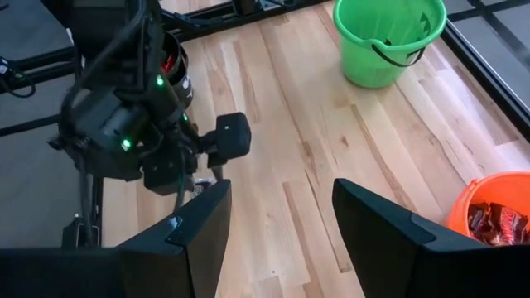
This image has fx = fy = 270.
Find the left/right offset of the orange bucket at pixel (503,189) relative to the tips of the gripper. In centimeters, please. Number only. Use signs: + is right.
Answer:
28.4
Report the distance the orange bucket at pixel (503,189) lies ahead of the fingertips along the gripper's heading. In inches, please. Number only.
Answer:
7.6
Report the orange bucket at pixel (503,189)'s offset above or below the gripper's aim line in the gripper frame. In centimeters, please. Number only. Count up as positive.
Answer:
-10.8
